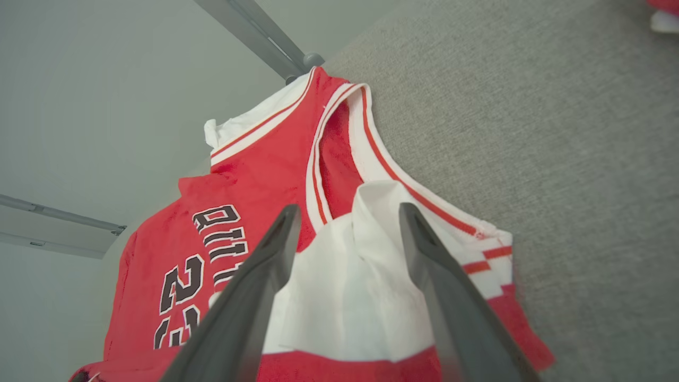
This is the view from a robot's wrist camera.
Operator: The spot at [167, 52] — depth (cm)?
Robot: 48.6 cm
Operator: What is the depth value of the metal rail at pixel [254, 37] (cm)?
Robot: 49.3 cm
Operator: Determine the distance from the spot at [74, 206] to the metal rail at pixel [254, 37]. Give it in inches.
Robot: 32.8 in
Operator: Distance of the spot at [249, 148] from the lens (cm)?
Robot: 24.2 cm
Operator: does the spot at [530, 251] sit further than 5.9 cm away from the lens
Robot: yes
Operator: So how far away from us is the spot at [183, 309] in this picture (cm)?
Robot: 22.5 cm
